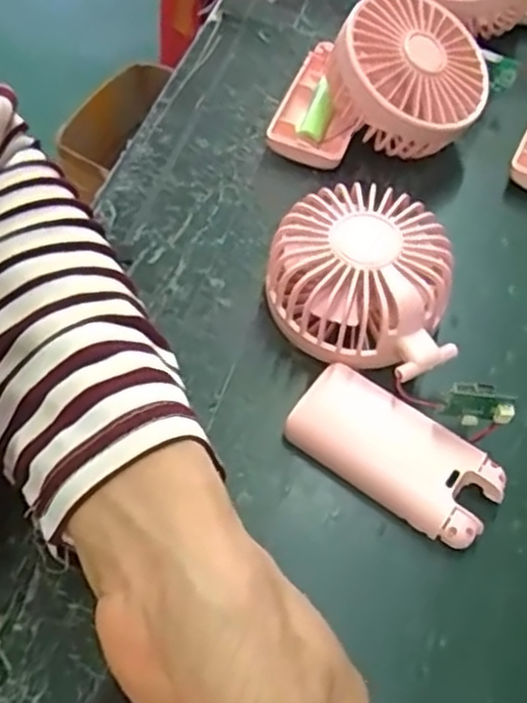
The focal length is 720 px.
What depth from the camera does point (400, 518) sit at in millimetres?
307

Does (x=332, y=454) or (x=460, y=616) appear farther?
(x=332, y=454)

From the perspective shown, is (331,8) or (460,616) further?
(331,8)

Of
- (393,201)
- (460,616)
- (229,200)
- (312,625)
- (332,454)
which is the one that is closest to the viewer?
(312,625)

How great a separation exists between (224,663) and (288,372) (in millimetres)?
173

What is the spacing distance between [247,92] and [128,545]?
0.311m

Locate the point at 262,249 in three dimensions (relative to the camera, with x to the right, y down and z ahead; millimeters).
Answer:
(0, -54, 380)

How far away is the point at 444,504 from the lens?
29.4cm

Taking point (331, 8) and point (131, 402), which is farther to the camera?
point (331, 8)

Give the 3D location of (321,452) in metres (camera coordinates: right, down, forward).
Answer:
(0.026, 0.045, 0.318)

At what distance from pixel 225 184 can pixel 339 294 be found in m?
0.120

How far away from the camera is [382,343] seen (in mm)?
325

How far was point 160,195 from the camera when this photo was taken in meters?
0.401

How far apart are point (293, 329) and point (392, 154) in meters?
0.144

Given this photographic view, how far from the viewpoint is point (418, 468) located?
30.3 cm

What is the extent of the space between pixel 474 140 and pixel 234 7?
18.6 cm

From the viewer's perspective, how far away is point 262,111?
16.97 inches

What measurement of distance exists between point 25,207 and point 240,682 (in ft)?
0.655

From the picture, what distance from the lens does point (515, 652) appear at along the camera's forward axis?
0.278 m

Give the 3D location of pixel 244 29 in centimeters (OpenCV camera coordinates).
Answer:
(-1.2, -21.2, 47.6)

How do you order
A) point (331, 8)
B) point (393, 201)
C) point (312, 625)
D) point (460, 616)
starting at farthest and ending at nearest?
point (331, 8), point (393, 201), point (460, 616), point (312, 625)

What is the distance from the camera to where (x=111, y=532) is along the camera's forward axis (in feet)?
0.738

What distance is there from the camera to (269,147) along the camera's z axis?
0.413 metres
